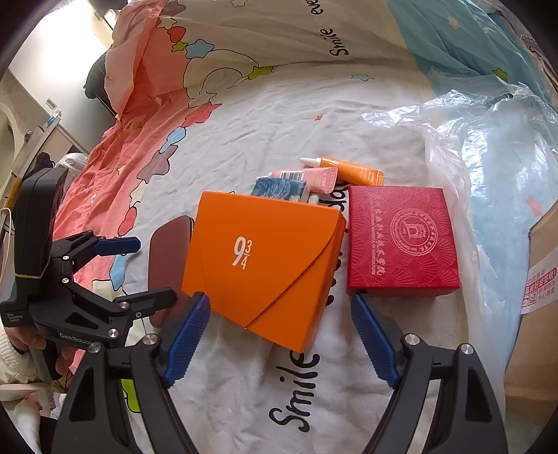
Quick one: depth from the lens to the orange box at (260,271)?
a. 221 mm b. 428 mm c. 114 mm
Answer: c
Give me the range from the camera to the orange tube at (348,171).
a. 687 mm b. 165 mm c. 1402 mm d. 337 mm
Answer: b
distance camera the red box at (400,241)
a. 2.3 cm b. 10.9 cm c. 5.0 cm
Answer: b
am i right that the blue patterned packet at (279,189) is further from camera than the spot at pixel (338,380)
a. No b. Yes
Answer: b
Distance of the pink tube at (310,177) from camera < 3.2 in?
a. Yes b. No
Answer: b
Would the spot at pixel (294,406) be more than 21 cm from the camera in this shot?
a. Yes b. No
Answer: b
